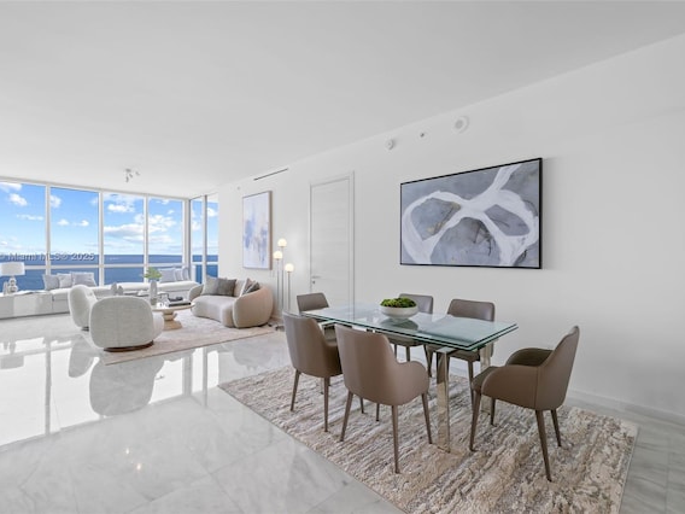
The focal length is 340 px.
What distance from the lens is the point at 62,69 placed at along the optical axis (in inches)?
109

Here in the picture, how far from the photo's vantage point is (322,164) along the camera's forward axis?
17.3ft

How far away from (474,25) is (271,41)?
1432 millimetres

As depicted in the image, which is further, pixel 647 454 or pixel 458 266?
pixel 458 266

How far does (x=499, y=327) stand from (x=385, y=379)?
1030mm

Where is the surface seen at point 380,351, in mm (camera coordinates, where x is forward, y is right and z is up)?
(2039, 220, -563)

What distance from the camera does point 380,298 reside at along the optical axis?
4.45 meters

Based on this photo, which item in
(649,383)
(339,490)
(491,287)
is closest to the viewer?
(339,490)

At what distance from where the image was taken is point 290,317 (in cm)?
260

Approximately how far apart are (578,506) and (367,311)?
6.05ft

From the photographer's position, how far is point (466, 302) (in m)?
3.22

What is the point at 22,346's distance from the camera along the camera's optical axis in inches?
171

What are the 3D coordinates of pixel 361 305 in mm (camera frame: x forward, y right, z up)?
(3518, 183, -503)

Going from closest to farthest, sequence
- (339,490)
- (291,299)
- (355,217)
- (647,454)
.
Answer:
(339,490) → (647,454) → (355,217) → (291,299)

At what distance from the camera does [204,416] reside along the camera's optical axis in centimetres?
259

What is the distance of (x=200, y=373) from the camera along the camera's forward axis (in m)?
3.54

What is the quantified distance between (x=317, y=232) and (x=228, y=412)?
124 inches

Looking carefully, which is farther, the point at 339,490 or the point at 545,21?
the point at 545,21

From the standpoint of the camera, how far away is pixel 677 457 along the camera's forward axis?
219 centimetres

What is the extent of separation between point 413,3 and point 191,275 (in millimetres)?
8310

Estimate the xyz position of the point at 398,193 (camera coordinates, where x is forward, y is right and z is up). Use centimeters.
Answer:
(426, 68, 78)

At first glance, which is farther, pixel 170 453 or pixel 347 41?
pixel 347 41

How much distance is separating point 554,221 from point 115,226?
29.2 feet
